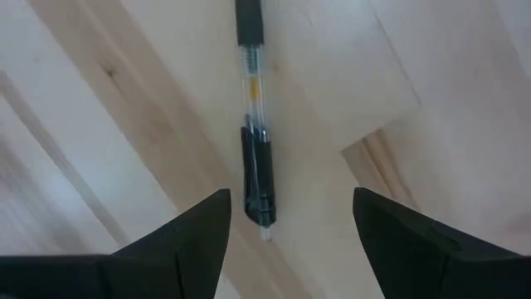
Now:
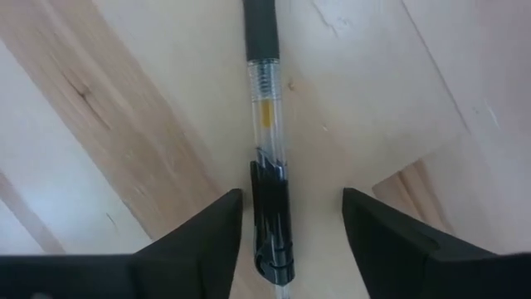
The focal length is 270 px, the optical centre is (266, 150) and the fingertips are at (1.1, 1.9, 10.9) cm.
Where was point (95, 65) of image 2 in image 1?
[119, 50]
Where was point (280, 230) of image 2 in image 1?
[264, 182]
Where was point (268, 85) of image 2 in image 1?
[254, 65]
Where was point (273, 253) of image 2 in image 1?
[259, 200]
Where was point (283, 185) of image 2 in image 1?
[267, 145]
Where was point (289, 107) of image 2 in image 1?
[272, 83]
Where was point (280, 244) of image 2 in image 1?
[264, 193]
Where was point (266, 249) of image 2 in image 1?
[253, 197]
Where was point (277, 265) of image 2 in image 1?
[262, 210]
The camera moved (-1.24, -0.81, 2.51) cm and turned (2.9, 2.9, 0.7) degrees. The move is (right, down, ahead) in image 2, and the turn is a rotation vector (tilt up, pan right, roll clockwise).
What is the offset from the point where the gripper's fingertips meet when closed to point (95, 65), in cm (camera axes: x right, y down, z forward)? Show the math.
Match in image 1: (119, 50)
Lens distortion: small
Corrected for the turn = (119, 50) rotated by (-2.9, -2.9, -0.7) degrees = (102, 64)
Disparity in x = 102 - 95 = 7 px, too small to triangulate
Depth by eye: about 10.0 cm
Right of the camera = (x - centre x) * depth / focal length = (95 - 266) * 10.0 / 270 = -6.3 cm
Down from the camera = (y - centre y) * depth / focal length = (65 - 150) * 10.0 / 270 = -3.1 cm
From the fingertips = (right, down, depth) - fingertips = (-6.3, -3.1, 10.0) - (1.1, 1.9, 10.9) = (-7.4, -5.0, -0.9) cm
Between the fingers? no
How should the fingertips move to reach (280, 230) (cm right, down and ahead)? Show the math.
Match in image 1: (264, 182)
Lens distortion: small
Corrected for the turn = (264, 182) rotated by (-2.9, -2.9, -0.7) degrees = (251, 196)
Disparity in y = 196 - 230 = -34 px
Pixels from centre = 196 - 150 = 46 px
Depth = (focal length * move down - pixels from centre * move ahead) / disparity = (270 * (-0.81) - 46 * 2.51) / (-34) = (-218.7 - 115.46) / (-34) = -334.16 / (-34) = 9.8 cm
Right of the camera = (x - centre x) * depth / focal length = (280 - 266) * 9.8 / 270 = 0.5 cm
Down from the camera = (y - centre y) * depth / focal length = (230 - 150) * 9.8 / 270 = 2.9 cm
From the fingertips = (right, down, depth) - fingertips = (0.5, 2.9, 9.8) - (1.1, 1.9, 10.9) = (-0.6, 1.0, -1.1) cm
Between the fingers? yes
